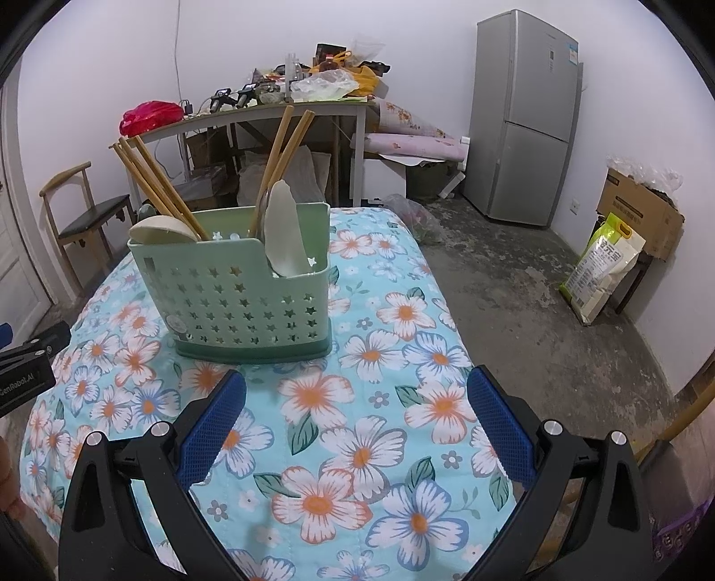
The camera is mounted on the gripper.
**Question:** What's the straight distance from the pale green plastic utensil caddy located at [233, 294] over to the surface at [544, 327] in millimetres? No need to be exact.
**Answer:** 1227 mm

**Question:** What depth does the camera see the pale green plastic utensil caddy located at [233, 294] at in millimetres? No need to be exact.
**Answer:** 211 mm

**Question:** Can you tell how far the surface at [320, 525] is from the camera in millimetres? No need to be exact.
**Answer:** 148 mm

